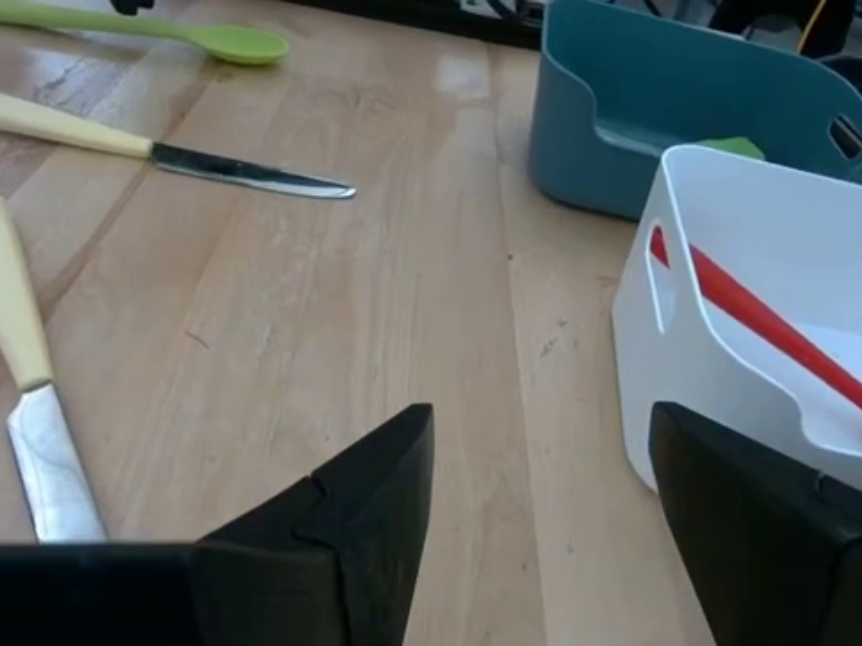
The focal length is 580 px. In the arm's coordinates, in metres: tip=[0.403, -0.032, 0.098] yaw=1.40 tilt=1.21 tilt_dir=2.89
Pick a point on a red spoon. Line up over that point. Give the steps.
Red spoon: at (823, 366)
Going straight down, the gripper lands at: (452, 632)
Offset right in the image ≈ 0.160 m
Offset up in the image ≈ 0.114 m
Image right, in the arm's axes = (cos(yaw), sin(yaw)) = (cos(1.40), sin(1.40)) = (0.170, 0.985)
Image up, in the arm's axes = (-sin(yaw), cos(yaw)) = (-0.985, 0.170)
Move = offset right × image right + offset up × image up = 0.160 × (0.170, 0.985) + 0.114 × (-0.985, 0.170) = (-0.085, 0.177) m
New position = tip + move = (0.403, -0.032) + (-0.085, 0.177) = (0.318, 0.145) m
Distance to move = √((-0.085)² + 0.177²) = 0.196 m
Lined up already (within 0.02 m)? 0.196 ≥ 0.02, so no
